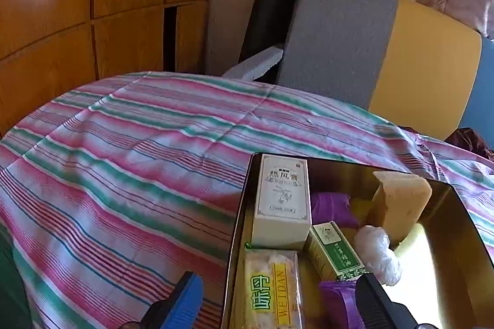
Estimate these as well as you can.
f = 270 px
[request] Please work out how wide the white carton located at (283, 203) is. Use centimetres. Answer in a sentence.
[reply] To fit around the white carton located at (283, 203), the fingers should spread 5.0 cm.
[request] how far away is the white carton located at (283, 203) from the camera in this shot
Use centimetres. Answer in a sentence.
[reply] Looking through the camera, the white carton located at (283, 203) is about 24.5 cm away.
